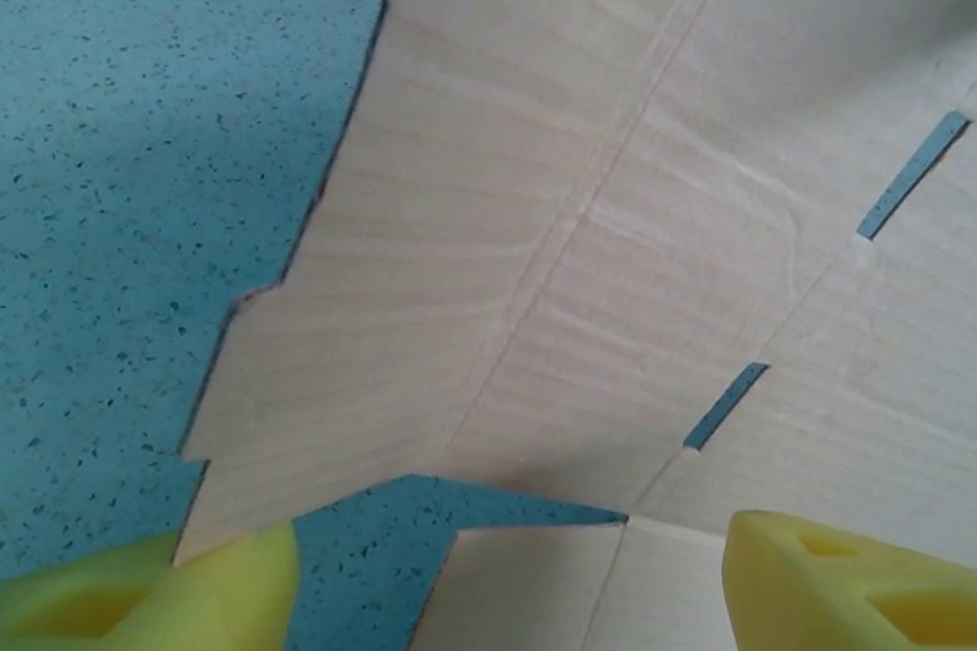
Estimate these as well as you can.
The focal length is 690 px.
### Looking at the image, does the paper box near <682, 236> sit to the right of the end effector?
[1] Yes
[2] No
1

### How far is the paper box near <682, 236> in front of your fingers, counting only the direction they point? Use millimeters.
19 millimeters

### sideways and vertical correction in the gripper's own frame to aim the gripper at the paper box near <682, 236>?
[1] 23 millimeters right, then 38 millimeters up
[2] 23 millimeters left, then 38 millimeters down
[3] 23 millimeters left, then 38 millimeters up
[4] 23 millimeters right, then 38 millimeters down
1

